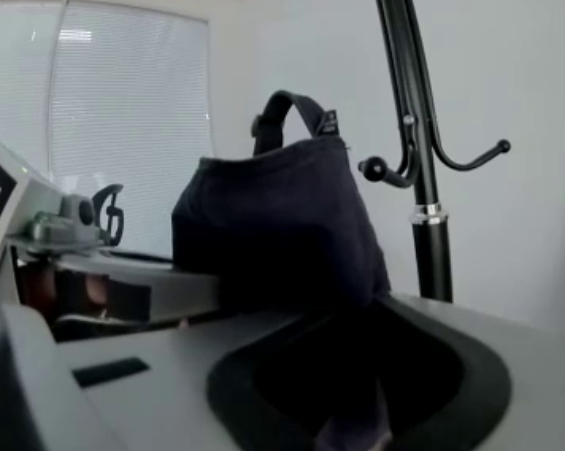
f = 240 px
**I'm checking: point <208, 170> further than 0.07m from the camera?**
Yes.

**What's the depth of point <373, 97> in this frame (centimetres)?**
89.5cm.

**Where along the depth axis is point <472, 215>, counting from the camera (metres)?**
0.696m.

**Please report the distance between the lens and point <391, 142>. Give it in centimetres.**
89.1cm.

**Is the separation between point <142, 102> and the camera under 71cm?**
No.

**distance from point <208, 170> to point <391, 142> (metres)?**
0.961m.

